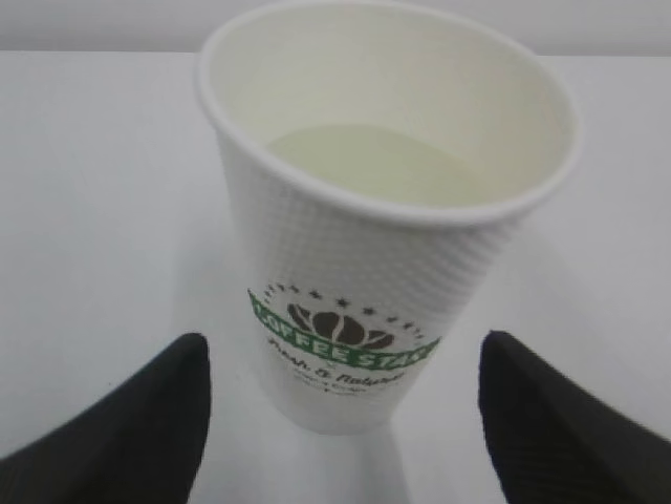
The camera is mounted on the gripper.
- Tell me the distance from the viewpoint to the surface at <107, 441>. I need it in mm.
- 74 mm
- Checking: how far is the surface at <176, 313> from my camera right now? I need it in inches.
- 7.8 in
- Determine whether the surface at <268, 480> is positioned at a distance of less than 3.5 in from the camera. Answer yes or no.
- no
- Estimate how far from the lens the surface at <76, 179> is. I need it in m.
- 0.247 m
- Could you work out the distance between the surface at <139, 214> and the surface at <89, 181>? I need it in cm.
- 3.5 cm
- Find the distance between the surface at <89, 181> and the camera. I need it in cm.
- 24.7 cm
